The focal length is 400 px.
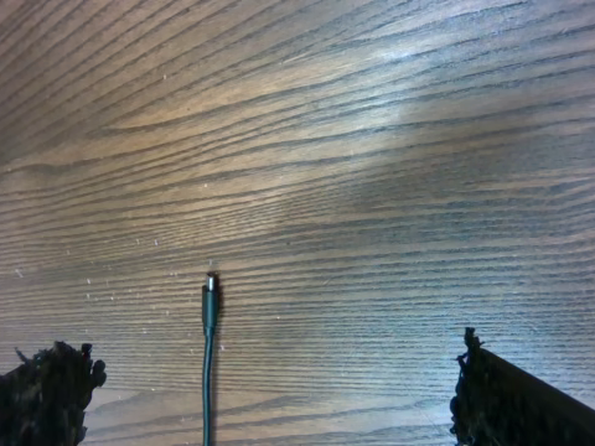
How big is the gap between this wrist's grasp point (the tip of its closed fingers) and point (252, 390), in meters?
0.146

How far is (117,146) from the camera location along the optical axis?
0.702 ft

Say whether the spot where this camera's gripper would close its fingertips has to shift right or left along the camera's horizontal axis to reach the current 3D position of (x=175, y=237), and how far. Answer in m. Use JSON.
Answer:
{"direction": "left", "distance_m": 0.062}

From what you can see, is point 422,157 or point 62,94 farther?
point 62,94

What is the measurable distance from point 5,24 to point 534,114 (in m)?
0.272

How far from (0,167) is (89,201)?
0.250 ft

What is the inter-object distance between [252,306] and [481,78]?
0.147 metres

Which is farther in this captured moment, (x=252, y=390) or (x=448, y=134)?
(x=252, y=390)

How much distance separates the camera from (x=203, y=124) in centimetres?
19.4

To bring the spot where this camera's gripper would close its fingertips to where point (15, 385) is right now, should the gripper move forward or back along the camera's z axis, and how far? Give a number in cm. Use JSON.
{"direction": "back", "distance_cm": 2.7}

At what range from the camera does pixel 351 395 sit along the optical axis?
0.205 m

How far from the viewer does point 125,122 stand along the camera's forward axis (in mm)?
208

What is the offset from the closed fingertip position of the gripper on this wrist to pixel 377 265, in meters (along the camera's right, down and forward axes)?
(0.041, -0.015, 0.088)

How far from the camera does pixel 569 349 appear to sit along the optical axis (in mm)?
166

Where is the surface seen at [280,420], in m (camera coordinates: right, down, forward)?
(-0.009, 0.111, 0.225)

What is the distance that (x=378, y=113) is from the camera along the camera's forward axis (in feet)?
0.545

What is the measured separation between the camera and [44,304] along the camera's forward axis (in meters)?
0.269

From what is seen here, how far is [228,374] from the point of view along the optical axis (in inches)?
9.02

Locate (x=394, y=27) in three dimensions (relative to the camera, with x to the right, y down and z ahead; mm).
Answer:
(38, -75, 156)

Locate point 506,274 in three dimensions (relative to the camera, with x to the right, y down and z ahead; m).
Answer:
(0.084, 0.021, 0.166)

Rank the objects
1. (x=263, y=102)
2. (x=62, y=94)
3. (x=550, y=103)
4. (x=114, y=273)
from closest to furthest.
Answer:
(x=550, y=103), (x=263, y=102), (x=62, y=94), (x=114, y=273)

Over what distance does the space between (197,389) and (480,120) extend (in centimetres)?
20.9

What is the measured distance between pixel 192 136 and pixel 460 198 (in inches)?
4.97

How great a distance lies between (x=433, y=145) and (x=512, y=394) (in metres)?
0.107

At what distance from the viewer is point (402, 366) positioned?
0.630 feet

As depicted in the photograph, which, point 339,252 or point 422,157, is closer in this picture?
point 422,157

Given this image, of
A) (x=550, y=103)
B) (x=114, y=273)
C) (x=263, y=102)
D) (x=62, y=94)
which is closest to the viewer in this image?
(x=550, y=103)
